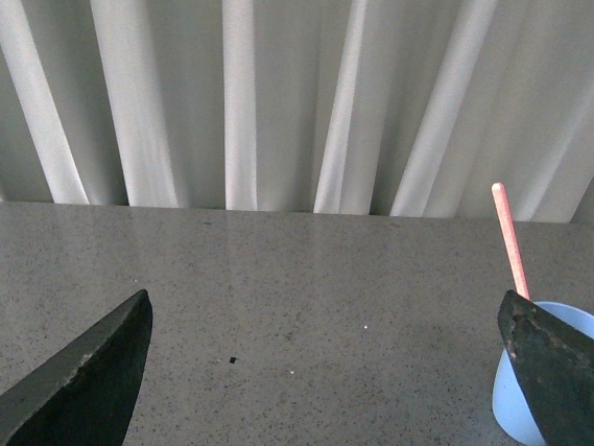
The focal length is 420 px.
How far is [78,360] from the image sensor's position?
72mm

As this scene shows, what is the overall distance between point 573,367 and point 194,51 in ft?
1.782

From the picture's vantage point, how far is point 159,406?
362 millimetres

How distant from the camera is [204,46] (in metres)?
0.523

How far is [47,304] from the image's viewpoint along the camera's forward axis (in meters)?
0.453

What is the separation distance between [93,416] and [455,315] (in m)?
0.461

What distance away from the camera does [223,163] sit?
24.43 inches

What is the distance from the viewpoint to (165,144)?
1.867ft

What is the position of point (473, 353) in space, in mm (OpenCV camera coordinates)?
(180, 133, 431)

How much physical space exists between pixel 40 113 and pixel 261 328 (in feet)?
1.335

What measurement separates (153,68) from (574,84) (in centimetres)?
53.6

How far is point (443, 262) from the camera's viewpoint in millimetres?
558

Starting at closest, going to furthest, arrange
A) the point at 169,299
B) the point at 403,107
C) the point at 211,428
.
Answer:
the point at 211,428, the point at 169,299, the point at 403,107

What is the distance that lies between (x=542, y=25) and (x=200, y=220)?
50.8 centimetres

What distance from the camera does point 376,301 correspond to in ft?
1.602

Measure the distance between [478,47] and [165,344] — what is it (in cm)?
48.3

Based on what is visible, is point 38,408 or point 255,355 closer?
point 38,408

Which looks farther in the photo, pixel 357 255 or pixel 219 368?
pixel 357 255

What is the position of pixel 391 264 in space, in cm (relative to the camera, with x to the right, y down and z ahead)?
(12.3, 5.4, 54.8)

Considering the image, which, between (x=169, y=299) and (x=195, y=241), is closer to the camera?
(x=169, y=299)

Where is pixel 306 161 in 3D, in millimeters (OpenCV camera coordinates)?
(14, -91, 617)

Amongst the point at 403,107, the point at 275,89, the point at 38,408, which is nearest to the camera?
the point at 38,408

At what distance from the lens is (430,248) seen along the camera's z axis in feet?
1.916
